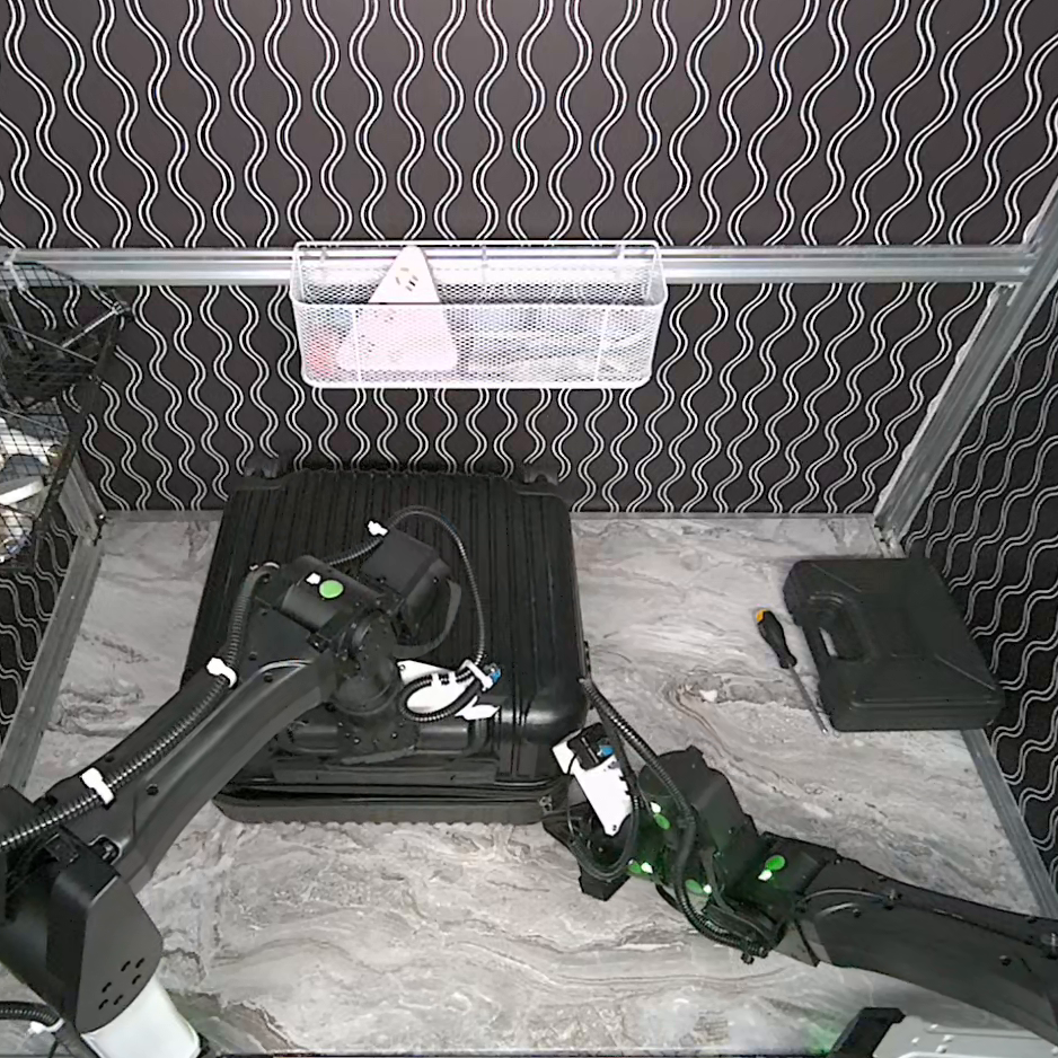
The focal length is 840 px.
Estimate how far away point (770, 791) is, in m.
0.961
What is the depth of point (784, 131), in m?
0.864
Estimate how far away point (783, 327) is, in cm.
103.7
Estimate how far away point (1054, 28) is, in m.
0.794
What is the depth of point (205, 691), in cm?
50.0
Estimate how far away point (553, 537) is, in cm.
91.2
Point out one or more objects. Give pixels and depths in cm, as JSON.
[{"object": "black plastic tool case", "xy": [889, 642], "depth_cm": 102.0}, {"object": "black handled screwdriver", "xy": [773, 629], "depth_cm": 108.2}, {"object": "pink triangular card", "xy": [404, 328], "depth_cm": 88.5}, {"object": "silver items in black basket", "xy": [1, 474], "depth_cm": 87.2}]
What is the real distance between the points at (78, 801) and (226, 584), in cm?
43.5
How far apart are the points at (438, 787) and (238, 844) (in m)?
0.250
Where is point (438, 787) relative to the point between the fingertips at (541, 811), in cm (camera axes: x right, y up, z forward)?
-10.3, 2.5, -0.6
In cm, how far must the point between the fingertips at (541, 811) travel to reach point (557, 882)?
11.0
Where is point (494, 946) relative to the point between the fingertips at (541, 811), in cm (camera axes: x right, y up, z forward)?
-4.6, -14.0, 1.5
